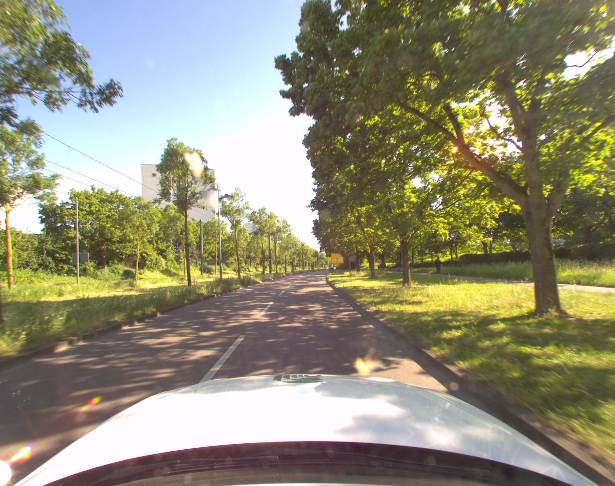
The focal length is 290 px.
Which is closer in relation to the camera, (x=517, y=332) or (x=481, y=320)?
(x=517, y=332)

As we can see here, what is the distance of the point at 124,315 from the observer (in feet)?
25.0

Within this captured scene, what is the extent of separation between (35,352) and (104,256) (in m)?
43.0

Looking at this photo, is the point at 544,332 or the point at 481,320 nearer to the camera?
the point at 544,332

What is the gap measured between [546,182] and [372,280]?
16.4m

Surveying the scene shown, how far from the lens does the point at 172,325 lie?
7.42m

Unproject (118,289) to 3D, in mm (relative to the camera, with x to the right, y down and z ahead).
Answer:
(-13546, 3261, 20063)

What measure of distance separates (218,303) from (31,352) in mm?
7330

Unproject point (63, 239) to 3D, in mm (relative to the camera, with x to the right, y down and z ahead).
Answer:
(-33205, -452, 38184)

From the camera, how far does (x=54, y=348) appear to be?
512 centimetres

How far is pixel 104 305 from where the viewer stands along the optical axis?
801cm

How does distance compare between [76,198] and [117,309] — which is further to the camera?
[76,198]

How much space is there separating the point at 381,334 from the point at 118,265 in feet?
153

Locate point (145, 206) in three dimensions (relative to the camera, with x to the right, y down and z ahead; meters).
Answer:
(-14.35, -3.16, 25.41)

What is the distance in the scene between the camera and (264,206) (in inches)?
1404

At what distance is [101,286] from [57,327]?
1595cm

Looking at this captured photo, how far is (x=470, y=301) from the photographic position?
9.09 m

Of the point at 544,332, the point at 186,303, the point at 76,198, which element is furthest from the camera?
the point at 76,198

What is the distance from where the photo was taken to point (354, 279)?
25394mm

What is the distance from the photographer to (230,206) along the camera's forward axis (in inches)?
987

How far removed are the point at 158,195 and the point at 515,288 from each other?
14.9 meters

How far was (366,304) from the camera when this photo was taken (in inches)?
386

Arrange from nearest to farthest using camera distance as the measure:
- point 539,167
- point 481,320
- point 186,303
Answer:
point 481,320
point 539,167
point 186,303
